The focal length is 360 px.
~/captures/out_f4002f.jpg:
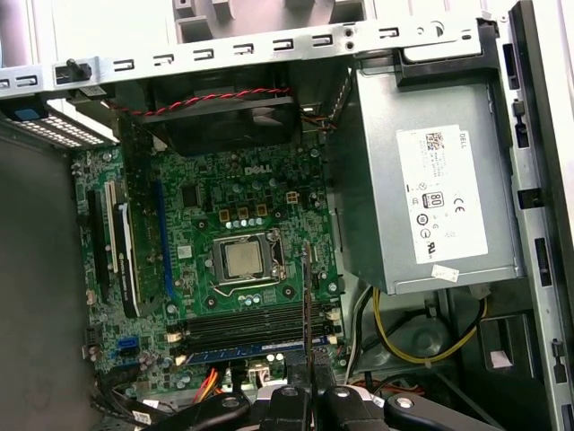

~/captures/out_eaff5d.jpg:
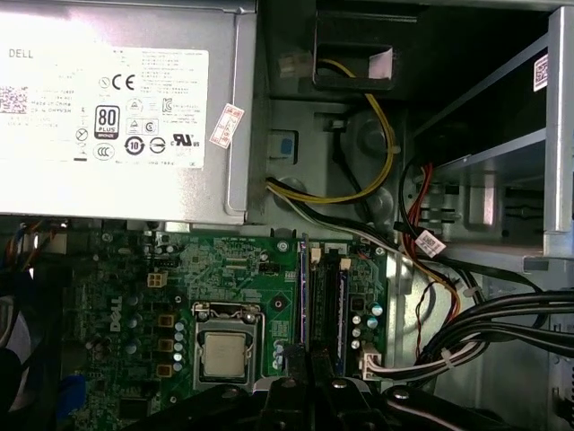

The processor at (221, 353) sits 25.9 cm from the camera.
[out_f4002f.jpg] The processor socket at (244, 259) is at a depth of 34.0 cm.
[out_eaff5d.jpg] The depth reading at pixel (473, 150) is 18.6 cm.
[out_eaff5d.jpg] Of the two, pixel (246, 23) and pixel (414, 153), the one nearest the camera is pixel (246, 23).
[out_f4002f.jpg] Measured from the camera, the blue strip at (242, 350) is 32.3 cm away.
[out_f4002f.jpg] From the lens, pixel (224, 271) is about 34.0 cm away.
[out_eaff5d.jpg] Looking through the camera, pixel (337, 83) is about 12.9 cm away.
